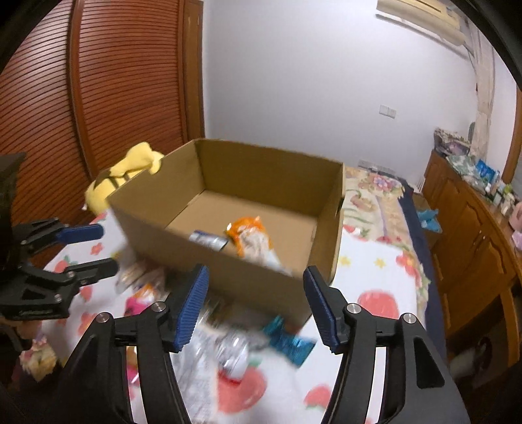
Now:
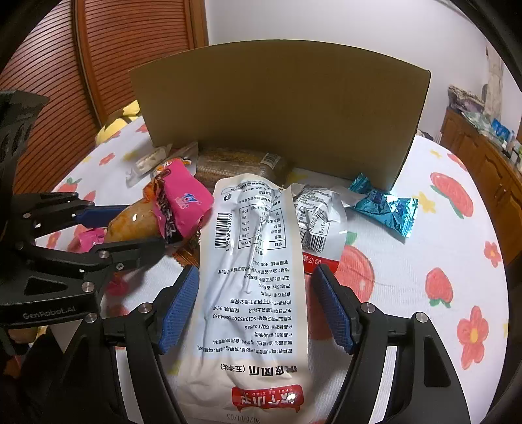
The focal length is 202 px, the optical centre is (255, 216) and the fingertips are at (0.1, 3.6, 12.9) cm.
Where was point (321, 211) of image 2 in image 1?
[235, 351]
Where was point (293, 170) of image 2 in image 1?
[232, 306]
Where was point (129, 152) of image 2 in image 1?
[114, 250]
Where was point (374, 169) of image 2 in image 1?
[290, 312]
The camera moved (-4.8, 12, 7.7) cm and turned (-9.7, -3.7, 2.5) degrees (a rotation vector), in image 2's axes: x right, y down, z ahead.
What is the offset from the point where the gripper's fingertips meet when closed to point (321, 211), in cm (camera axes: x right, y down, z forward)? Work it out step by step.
Match in image 1: (235, 351)
Lens distortion: too large to triangulate
Depth ≈ 12.9 cm
Right of the camera ≈ 4.4 cm
Down from the camera ≈ -0.3 cm
From the fingertips = (right, down, depth) - fingertips = (4.4, -0.3, 12.9) - (0.1, 3.6, 12.9) = (4.3, -3.9, 0.0) cm
Between the fingers? no
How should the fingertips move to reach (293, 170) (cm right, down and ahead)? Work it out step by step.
Match in image 1: (232, 306)
Lens distortion: too large to triangulate
Depth ≈ 18.7 cm
Right of the camera ≈ 3.6 cm
Down from the camera ≈ -4.4 cm
From the fingertips = (right, down, depth) - fingertips = (3.6, -4.4, 18.7) - (0.1, 3.6, 12.9) = (3.5, -8.0, 5.8) cm
Between the fingers? no
